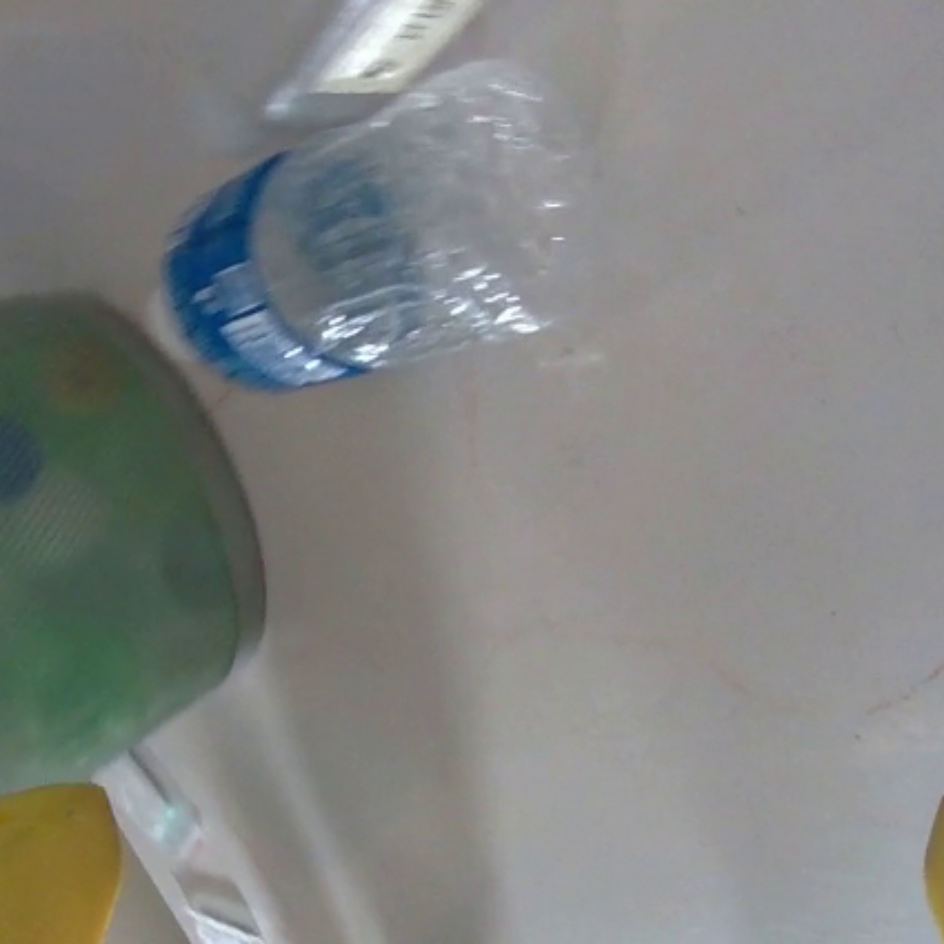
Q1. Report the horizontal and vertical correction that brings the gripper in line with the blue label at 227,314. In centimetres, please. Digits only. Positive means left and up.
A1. +8.0, +1.6

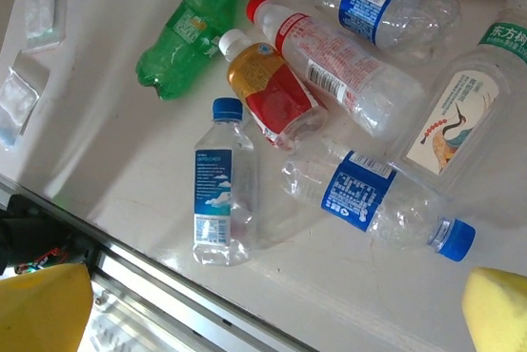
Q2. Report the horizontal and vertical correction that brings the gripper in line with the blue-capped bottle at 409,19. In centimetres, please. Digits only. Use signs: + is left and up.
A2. -10.3, +3.3

